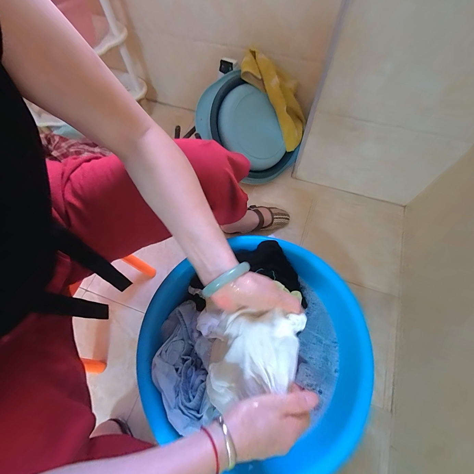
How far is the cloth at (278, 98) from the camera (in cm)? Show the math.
Edge pixels: (246, 51), (301, 141)
Physical size ~ 36.6 cm
Size in pixels = sqrt((301 - 246)**2 + (141 - 51)**2) = 105 px
Focal length ~ 240 px
Distance = focal length * physical size / size in pixels = 240 * 36.6 / 105 = 83.7 cm
